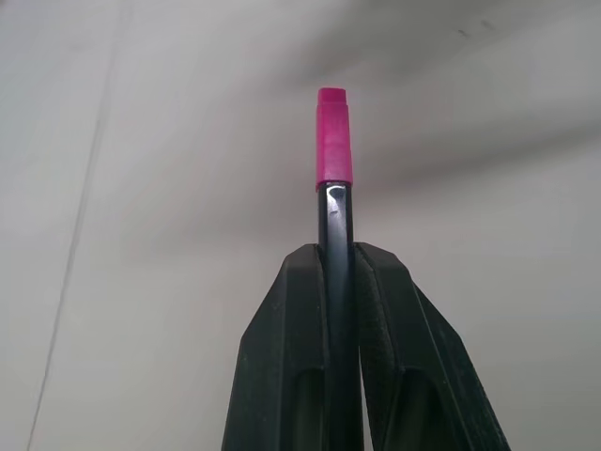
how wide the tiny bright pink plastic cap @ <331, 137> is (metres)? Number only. 0.010
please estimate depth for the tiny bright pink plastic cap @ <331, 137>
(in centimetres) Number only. 10.6
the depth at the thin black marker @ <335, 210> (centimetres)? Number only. 9.6
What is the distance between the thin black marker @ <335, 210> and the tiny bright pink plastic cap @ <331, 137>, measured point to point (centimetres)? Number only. 2.3
